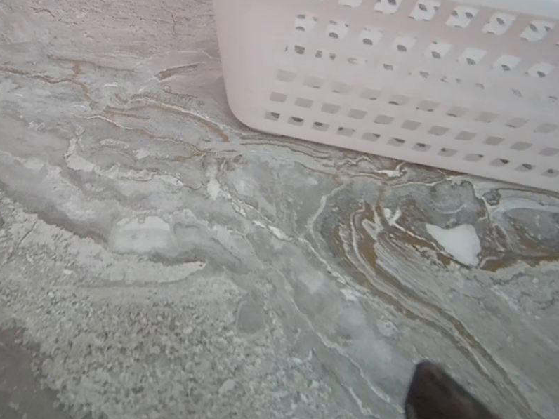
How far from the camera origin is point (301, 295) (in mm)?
188

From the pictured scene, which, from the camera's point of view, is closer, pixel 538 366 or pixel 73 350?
pixel 73 350

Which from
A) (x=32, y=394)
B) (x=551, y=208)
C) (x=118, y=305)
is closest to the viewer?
(x=32, y=394)

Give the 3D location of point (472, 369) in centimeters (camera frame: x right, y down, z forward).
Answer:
(6.2, 4.8, 19.1)

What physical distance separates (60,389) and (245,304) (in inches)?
2.65

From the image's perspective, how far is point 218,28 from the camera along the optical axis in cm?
17.3

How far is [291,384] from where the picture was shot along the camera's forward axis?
0.170 m

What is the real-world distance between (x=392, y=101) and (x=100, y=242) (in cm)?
12.3

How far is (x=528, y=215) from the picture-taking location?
23.8 centimetres

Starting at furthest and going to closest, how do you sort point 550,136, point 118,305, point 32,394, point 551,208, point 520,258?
point 551,208 → point 520,258 → point 550,136 → point 118,305 → point 32,394

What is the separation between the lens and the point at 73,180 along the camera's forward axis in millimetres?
188

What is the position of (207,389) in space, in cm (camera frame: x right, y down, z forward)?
(-2.5, 5.2, 16.2)

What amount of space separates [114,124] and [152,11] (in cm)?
8.8

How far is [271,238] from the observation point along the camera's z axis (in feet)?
0.648

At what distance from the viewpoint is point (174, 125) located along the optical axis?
21.7 centimetres

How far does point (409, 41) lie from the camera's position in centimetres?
15.8

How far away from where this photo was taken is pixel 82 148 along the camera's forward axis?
19.7 centimetres

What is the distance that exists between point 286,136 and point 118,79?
3.46 inches

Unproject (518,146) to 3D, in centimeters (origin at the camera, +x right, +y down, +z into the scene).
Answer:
(9.1, -2.6, 21.0)

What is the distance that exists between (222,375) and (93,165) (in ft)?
0.308

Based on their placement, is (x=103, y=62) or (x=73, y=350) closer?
(x=73, y=350)

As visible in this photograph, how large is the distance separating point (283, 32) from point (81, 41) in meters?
0.136

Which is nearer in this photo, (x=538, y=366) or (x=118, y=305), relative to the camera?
(x=118, y=305)
